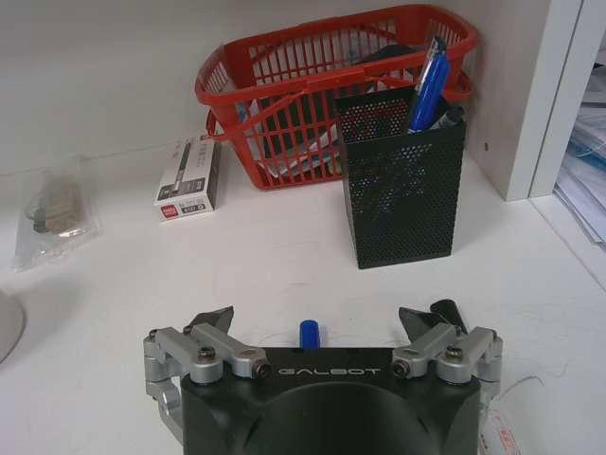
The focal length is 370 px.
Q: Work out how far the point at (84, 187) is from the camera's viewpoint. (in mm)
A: 470mm
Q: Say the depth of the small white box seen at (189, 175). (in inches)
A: 15.9in
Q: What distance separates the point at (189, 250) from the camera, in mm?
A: 345mm
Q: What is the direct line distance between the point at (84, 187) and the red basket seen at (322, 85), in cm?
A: 34.7cm
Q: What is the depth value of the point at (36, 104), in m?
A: 0.490m
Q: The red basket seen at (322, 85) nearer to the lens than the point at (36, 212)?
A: Yes
